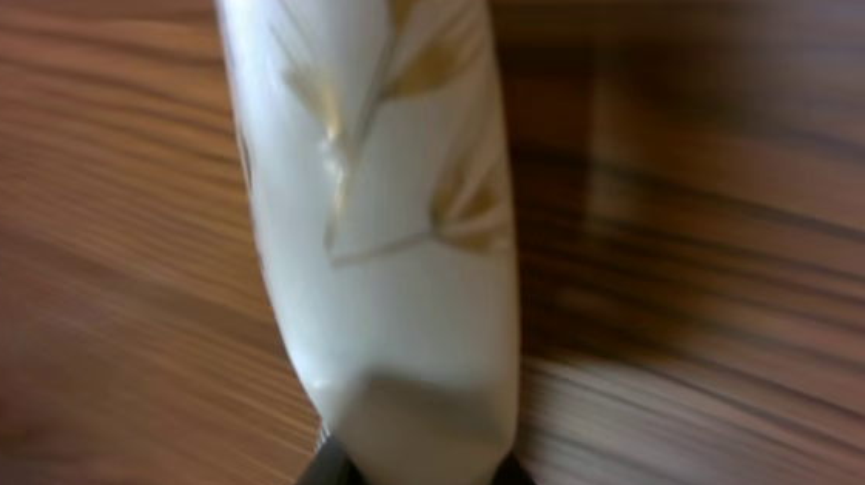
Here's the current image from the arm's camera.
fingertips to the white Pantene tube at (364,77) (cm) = 6.6
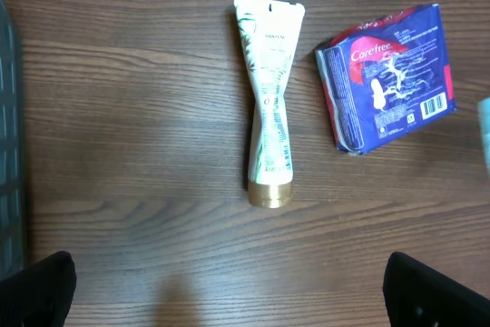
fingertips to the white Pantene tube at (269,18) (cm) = 26.3
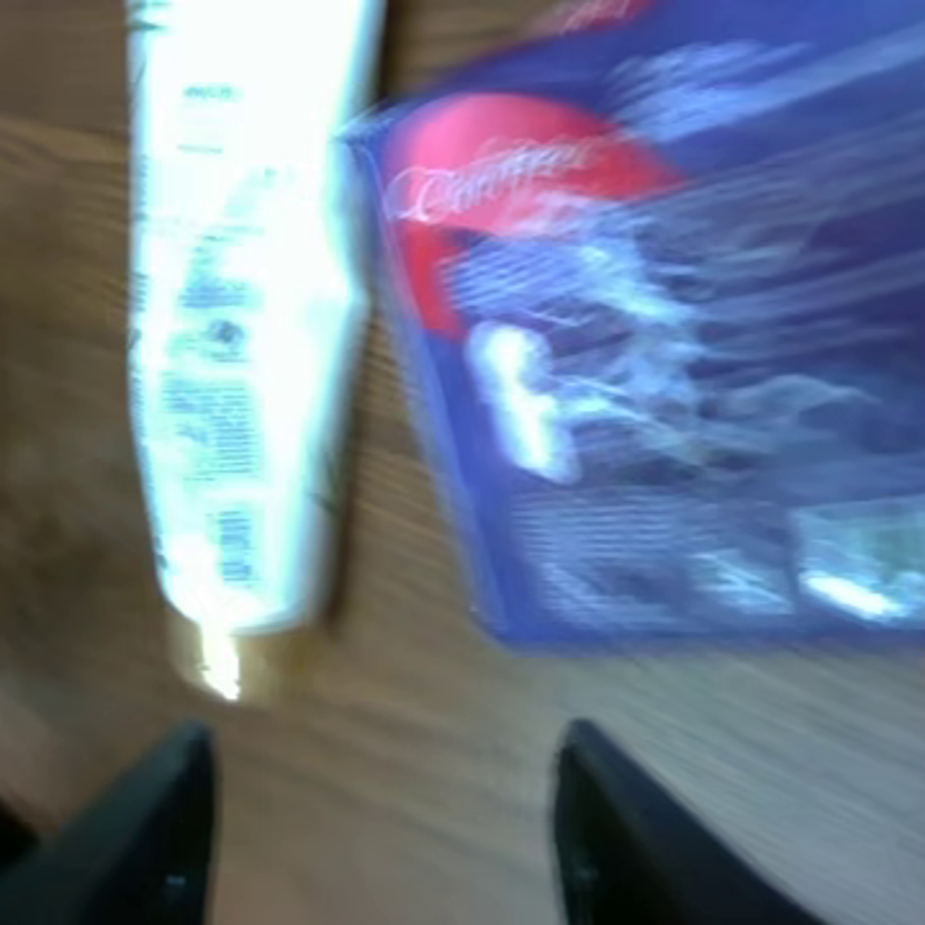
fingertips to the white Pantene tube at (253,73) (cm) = 17.0
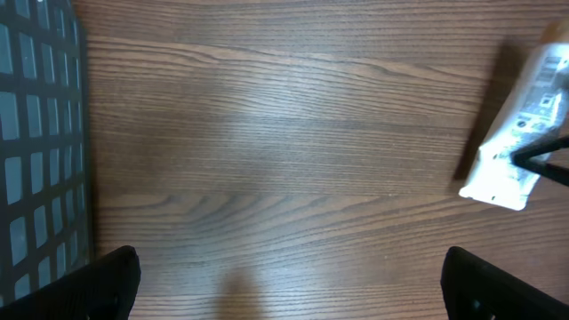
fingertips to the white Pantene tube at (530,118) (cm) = 36.4
